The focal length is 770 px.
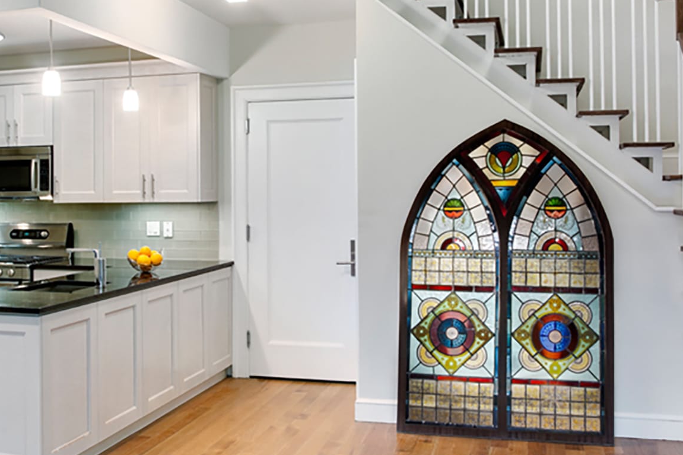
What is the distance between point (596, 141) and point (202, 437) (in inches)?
112

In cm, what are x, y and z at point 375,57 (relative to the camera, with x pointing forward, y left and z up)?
(468, -21, 104)

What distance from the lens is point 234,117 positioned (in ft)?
18.6

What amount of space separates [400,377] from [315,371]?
1.18m

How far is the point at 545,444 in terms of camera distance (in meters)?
4.44

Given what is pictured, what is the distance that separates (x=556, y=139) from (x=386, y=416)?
191cm

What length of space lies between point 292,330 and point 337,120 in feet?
5.13

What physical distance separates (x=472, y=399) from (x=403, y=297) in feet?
2.26

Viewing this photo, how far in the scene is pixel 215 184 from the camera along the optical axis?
5.70 m

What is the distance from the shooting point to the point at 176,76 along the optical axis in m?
5.43

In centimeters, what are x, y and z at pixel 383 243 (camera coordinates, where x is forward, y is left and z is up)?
(474, -25, -9)

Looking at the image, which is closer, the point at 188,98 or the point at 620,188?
the point at 620,188

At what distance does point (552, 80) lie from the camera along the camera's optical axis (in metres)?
4.59

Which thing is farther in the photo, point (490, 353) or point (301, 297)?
point (301, 297)

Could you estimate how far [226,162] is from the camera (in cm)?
572

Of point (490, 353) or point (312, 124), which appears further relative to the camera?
point (312, 124)

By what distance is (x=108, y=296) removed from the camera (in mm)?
4011

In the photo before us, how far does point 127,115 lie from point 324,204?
1.58m

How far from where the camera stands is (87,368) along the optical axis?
3.88m

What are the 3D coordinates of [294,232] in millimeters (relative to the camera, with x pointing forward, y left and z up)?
(5605, 349, -37)

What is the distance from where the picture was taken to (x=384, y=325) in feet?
15.5
